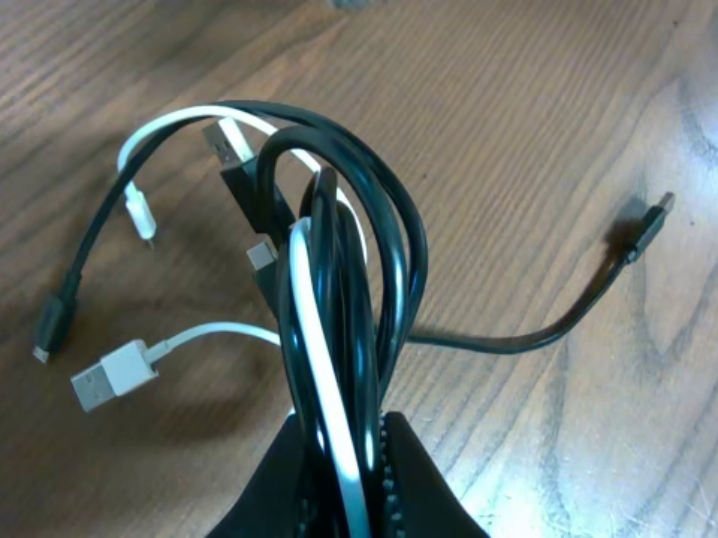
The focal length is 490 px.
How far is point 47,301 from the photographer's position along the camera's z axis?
186 millimetres

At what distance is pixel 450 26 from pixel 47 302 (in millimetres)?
252

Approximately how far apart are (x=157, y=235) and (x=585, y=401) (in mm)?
205

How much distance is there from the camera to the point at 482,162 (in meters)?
0.255

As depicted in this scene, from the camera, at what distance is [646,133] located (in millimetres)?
287

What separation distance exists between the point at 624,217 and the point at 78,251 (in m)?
0.267

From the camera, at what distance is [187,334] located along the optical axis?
0.195 m

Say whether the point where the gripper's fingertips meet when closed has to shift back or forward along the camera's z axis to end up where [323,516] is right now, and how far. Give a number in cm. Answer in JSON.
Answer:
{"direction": "back", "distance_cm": 1.9}

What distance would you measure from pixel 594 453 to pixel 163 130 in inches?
9.37

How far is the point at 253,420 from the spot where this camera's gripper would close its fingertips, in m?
0.106

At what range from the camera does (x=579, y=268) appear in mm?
246

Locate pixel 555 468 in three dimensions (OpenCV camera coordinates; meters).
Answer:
(0.085, 0.086, 0.210)

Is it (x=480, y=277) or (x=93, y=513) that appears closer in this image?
(x=93, y=513)

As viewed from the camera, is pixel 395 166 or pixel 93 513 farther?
pixel 395 166

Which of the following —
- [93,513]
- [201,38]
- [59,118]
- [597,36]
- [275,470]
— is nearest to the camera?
[275,470]

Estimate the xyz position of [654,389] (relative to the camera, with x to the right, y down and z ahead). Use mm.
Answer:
(141, 58, 233)

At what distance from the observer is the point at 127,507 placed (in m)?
0.172

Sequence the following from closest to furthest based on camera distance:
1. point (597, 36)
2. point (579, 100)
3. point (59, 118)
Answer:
point (59, 118)
point (579, 100)
point (597, 36)

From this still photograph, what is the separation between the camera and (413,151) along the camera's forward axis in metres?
0.248

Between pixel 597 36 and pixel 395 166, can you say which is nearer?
pixel 395 166

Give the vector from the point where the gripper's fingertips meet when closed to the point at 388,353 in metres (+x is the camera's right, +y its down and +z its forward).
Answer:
(0.009, -0.017, 0.004)

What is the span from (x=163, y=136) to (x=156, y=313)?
0.079m

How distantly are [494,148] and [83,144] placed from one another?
20.0 cm

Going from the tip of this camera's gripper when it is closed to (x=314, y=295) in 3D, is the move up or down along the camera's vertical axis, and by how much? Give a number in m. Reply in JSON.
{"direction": "up", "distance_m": 0.029}

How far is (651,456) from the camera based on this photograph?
222mm

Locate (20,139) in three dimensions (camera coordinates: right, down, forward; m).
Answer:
(-0.148, -0.056, 0.206)

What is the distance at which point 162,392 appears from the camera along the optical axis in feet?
0.612
